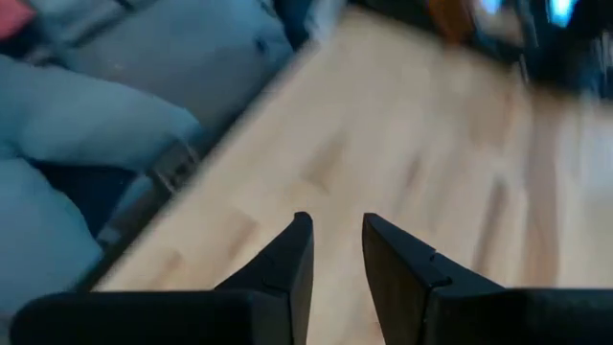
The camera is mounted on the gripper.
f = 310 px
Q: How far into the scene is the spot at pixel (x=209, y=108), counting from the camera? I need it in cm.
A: approx. 41.6cm
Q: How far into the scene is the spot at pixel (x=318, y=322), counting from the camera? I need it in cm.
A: approx. 29.0cm
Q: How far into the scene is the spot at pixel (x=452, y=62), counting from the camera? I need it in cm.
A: approx. 49.8cm
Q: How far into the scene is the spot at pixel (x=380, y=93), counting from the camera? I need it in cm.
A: approx. 45.0cm
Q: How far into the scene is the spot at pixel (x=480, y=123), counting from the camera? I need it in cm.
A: approx. 43.6cm
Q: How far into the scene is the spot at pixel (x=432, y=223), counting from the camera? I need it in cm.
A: approx. 35.1cm
